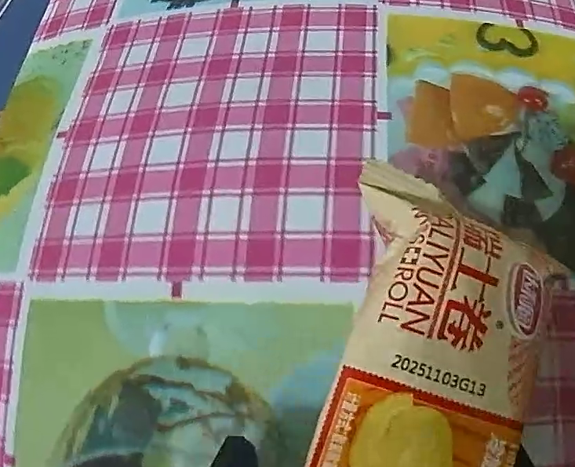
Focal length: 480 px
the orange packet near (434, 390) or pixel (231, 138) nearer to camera The orange packet near (434, 390), by the look of it.
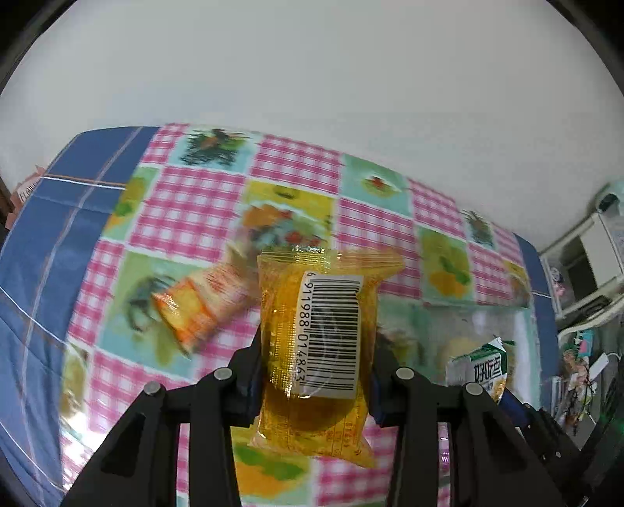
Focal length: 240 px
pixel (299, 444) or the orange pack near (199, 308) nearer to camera Pixel (299, 444), by the look of it.
